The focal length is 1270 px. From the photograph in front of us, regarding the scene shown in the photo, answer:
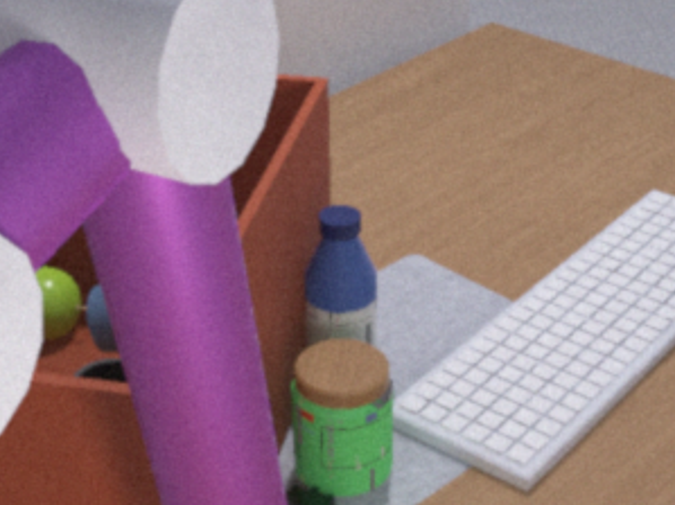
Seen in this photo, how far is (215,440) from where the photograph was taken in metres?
0.460

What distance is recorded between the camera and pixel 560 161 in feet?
4.346

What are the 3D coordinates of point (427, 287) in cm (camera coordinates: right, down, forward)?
(8.0, 3.1, 112.4)

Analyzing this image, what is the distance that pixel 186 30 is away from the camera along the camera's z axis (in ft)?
1.148

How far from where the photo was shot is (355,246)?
0.909 meters

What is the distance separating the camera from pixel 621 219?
119.2 centimetres

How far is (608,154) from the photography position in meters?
1.336

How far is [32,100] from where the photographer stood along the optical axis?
349 mm

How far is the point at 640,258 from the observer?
3.702ft
